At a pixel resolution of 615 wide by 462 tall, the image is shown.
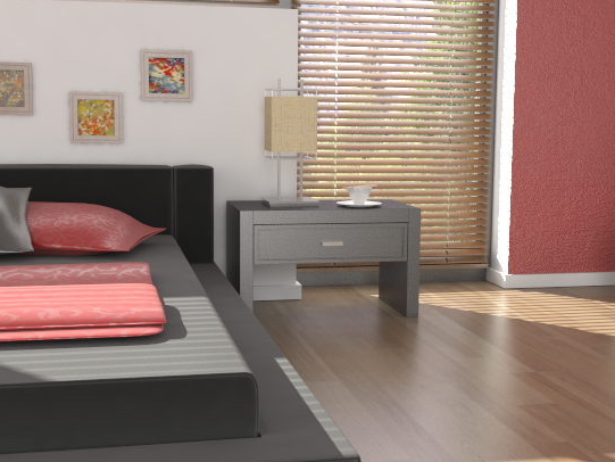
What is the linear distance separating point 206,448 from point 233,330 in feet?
3.21

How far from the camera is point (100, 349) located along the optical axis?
81.4 inches

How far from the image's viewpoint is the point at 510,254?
4.55m

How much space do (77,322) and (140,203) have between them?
5.81 feet

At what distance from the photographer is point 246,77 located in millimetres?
4114

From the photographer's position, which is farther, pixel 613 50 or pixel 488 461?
pixel 613 50

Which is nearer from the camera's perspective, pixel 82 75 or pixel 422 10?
pixel 82 75

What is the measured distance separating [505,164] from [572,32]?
66 cm

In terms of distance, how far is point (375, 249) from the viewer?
12.6ft

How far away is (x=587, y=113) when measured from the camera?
14.9 ft

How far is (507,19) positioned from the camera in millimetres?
4517

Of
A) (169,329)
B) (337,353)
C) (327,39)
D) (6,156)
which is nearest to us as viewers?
(169,329)

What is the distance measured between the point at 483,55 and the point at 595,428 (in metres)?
2.43

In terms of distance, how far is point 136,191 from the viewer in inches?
153

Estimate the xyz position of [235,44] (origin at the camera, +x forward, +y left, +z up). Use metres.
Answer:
(4.09, 0.29, 0.75)

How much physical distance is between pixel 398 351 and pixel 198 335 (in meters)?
1.29

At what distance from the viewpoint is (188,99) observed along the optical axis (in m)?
4.07

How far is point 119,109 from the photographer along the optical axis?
4.02 metres

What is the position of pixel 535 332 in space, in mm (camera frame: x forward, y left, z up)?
(3650, -834, -371)

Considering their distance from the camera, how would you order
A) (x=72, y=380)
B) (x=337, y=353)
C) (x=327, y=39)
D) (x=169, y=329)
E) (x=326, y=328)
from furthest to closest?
(x=327, y=39) → (x=326, y=328) → (x=337, y=353) → (x=169, y=329) → (x=72, y=380)

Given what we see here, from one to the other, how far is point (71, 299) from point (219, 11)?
2022mm

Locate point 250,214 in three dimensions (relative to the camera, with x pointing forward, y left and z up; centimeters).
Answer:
(374, 21, 6)

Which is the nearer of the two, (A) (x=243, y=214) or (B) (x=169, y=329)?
(B) (x=169, y=329)
